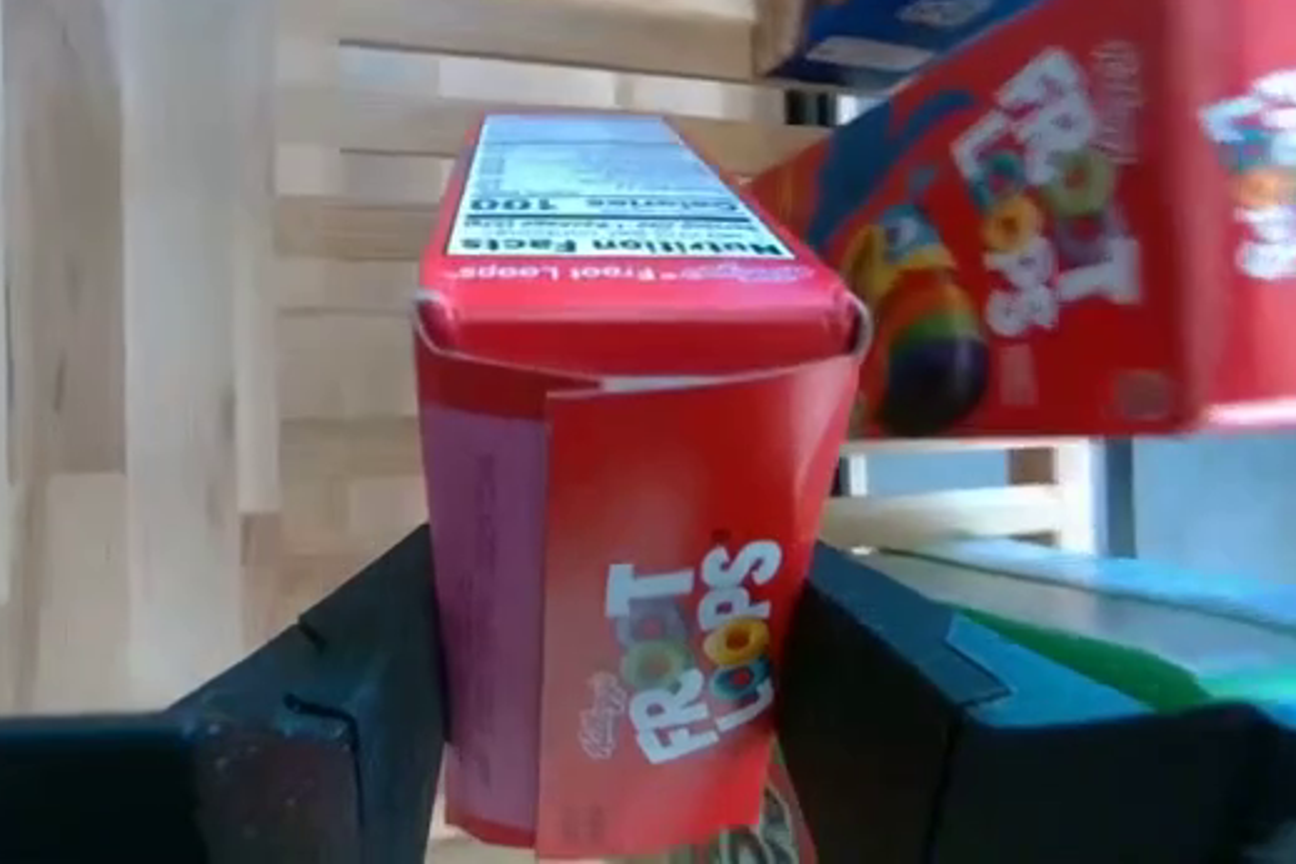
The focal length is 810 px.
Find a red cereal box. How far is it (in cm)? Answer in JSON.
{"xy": [638, 328], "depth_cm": 6.7}
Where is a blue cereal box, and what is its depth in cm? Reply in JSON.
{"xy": [860, 23], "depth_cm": 19.8}
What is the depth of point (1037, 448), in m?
0.253
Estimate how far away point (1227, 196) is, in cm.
11.2
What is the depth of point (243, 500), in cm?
35.0
